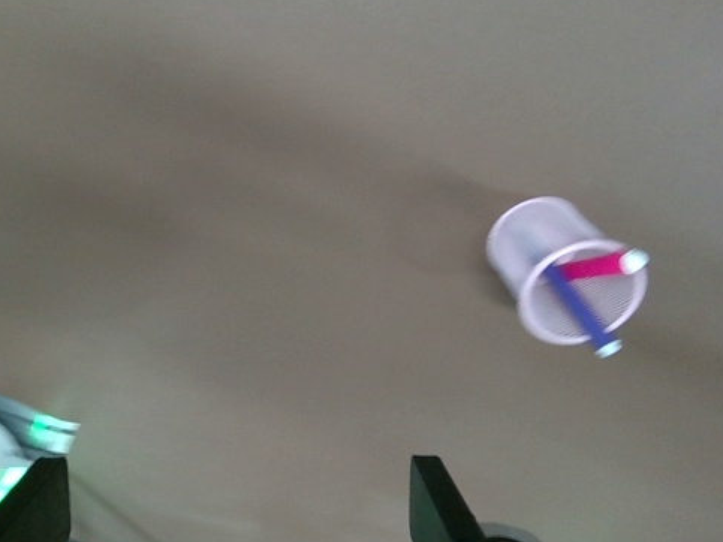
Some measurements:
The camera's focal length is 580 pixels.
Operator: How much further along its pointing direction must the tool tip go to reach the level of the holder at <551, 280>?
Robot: 29.1 cm
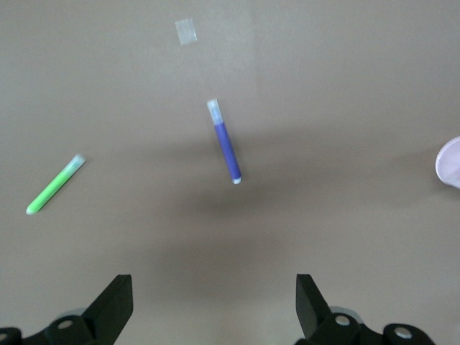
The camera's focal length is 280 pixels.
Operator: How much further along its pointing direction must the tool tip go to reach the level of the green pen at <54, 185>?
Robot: 27.9 cm
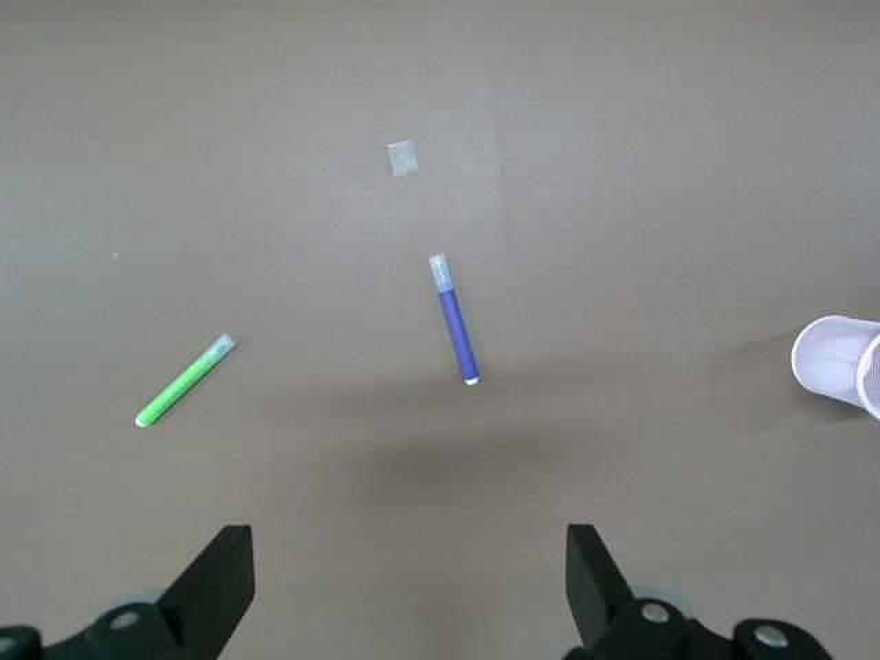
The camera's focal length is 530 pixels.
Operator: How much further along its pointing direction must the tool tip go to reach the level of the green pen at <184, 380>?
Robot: 37.2 cm
